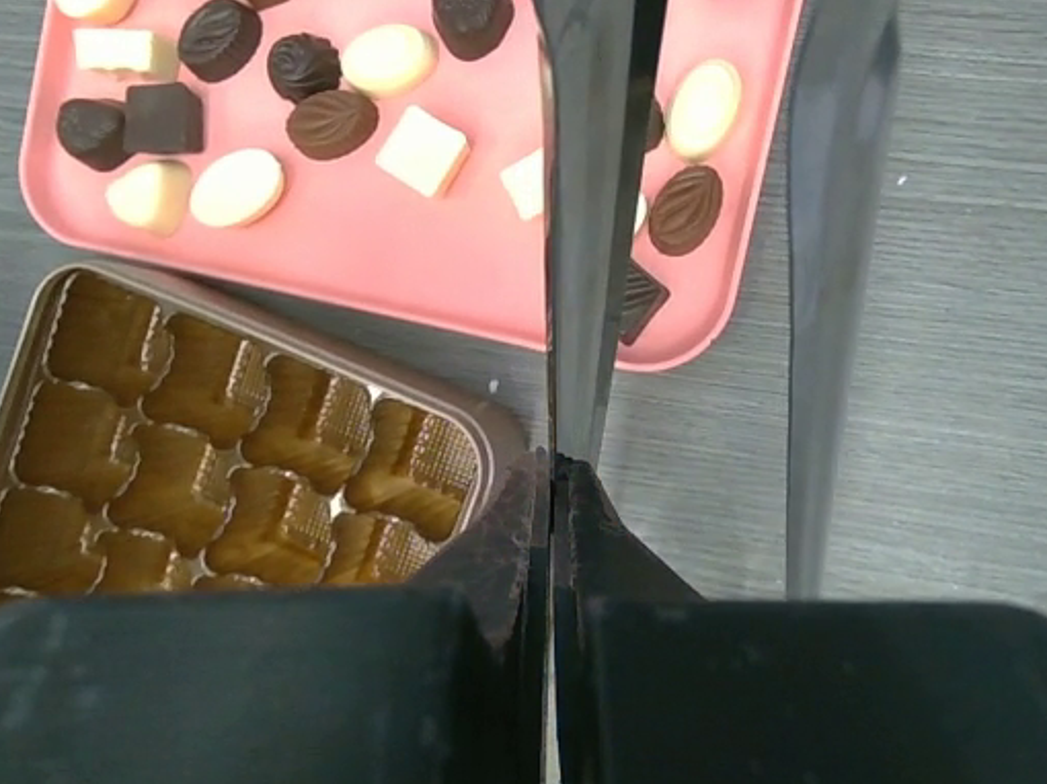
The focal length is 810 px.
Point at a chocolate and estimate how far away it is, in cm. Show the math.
Location: (471, 7)
Endpoints: (434, 18), (512, 18)
Span in the image = 512 - 434 = 78 px
True span ≈ 3.0 cm
Distance = focal length * true span / span in the image = 810 * 3.0 / 78 = 31.2 cm
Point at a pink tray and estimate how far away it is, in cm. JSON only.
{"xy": [352, 241], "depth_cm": 32.7}
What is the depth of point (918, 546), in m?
0.297
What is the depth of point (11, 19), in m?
0.355
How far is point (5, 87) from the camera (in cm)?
35.6
